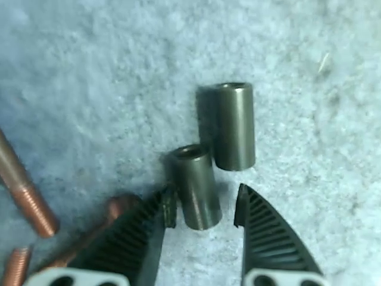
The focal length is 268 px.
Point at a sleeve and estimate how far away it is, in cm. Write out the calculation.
Location: (196, 188)
Edge pixels: (185, 145), (201, 230)
Span in the image = √((201 - 185)² + (230 - 145)²) = 86 px
Real span ≈ 3.8 cm
Distance from the camera = focal length × real span / span in the image = 268 × 3.8 / 86 = 11.8 cm
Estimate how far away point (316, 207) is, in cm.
13.9
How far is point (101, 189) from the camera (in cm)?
12.5
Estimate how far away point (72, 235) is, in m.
0.131
